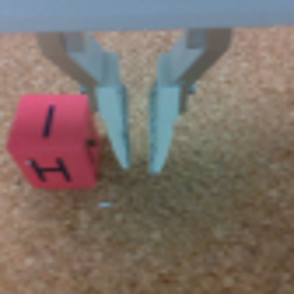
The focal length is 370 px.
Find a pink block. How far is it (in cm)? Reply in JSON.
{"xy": [54, 141], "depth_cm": 16.7}
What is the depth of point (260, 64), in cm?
24.0
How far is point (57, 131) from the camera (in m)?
0.170
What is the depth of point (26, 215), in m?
0.186
